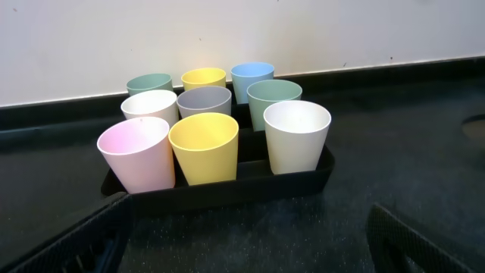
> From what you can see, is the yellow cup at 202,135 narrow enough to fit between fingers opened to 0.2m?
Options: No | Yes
Yes
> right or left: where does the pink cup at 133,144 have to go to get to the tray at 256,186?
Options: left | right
right
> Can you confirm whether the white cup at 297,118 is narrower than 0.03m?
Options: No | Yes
No
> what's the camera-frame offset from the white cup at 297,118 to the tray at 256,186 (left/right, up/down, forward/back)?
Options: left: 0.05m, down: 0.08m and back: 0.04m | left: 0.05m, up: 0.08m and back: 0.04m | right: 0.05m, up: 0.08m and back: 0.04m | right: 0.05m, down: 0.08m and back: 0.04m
left: 0.05m, down: 0.08m and back: 0.04m
